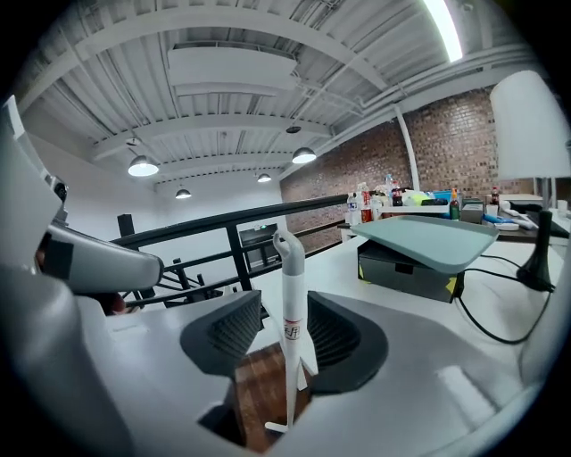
The distance between the lens and the point at (276, 111) is 2.3 metres.
The range from the camera to the point at (312, 246) is 4.9 metres.
The distance from the camera to the point at (207, 204) comes out to 5.0 metres.
Given the point at (378, 261) and the point at (335, 200), the farther one from the lens is the point at (335, 200).
When the point at (187, 205) and the point at (402, 286) are compared by distance to the camera, the closer is the point at (402, 286).
From the point at (312, 246) to the point at (378, 261) it is 4.8 metres.
